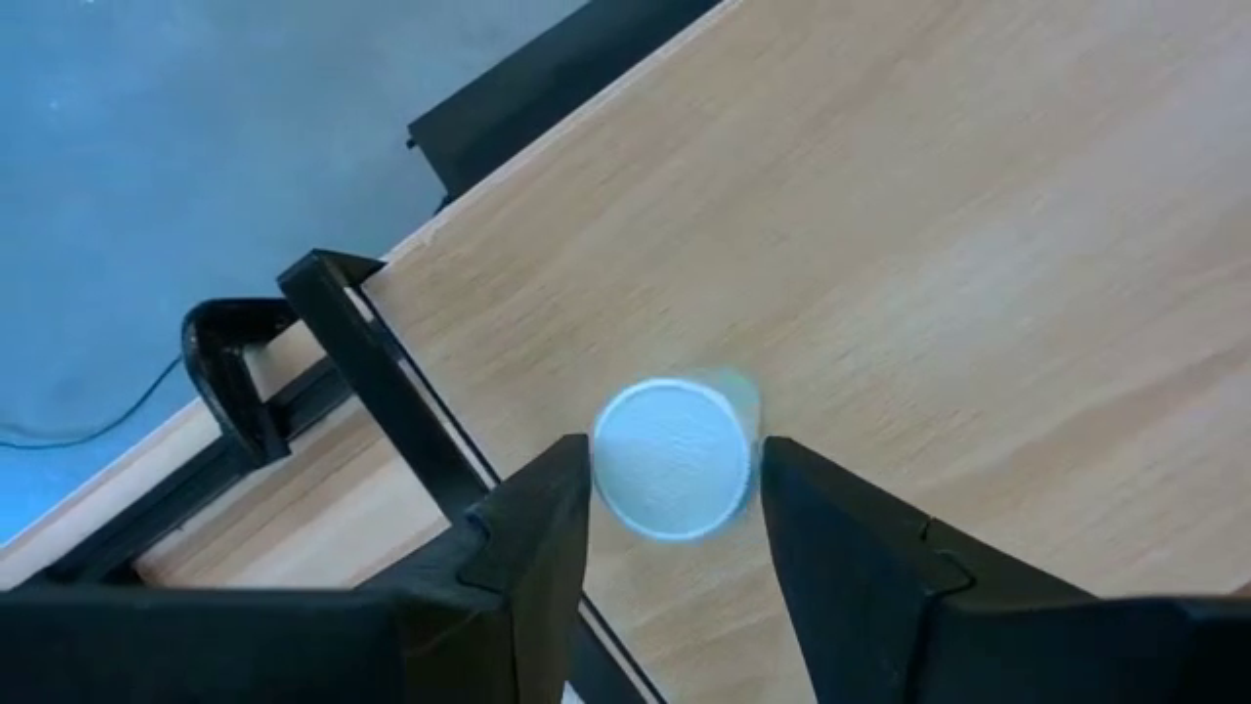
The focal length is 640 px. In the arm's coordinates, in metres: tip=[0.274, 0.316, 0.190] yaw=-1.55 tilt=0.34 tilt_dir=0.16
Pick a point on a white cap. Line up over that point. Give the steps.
White cap: pixel (675, 427)
Spot straight below the gripper: (688, 467)
Gap right in the image ≈ -0.002 m
Gap up in the image ≈ 0.008 m
Image right, in the arm's axes = (cos(yaw), sin(yaw)) = (cos(-1.55), sin(-1.55)) = (0.021, -1.000)
Image up, in the arm's axes = (-sin(yaw), cos(yaw)) = (1.000, 0.021)
Move = gap right · image right + gap up · image up = -0.002 · (0.021, -1.000) + 0.008 · (1.000, 0.021) = (0.008, 0.002) m
New position = tip + move = (0.274, 0.316) + (0.008, 0.002) = (0.282, 0.318) m
Distance to move = √(0.008² + 0.002²) = 0.008 m
Lined up before moving (within 0.02 m)? 0.008 < 0.02, so yes
